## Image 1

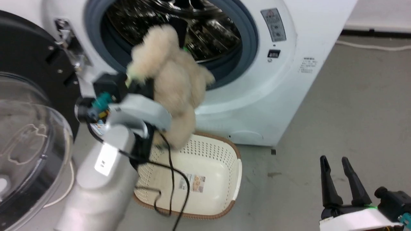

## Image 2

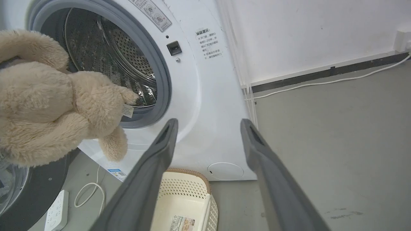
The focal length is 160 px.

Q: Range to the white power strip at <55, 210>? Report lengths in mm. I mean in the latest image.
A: 696
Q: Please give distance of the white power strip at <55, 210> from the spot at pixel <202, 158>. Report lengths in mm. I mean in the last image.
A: 797
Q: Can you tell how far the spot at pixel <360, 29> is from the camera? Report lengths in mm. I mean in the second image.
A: 621
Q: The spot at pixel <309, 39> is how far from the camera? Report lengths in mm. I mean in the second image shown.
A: 684
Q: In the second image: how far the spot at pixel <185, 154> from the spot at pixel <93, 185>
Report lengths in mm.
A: 673
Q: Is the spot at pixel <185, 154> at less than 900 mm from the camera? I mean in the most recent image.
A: Yes.
